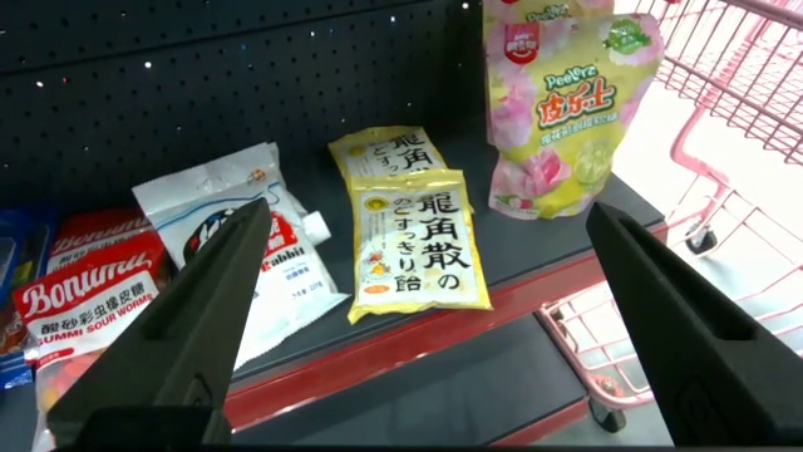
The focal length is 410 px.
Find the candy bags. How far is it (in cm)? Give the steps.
Location: (420, 239)
Endpoints: (353, 250), (474, 237)
Size in pixels = sqrt((474 - 353)^2 + (250 - 237)^2) = 122 px
Real size ≈ 12.3 cm
Depth = focal length * real size / size in pixels = 410 * 12.3 / 122 = 41.3 cm
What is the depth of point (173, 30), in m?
0.401
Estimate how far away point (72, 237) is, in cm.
44.6
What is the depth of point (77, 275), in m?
0.365
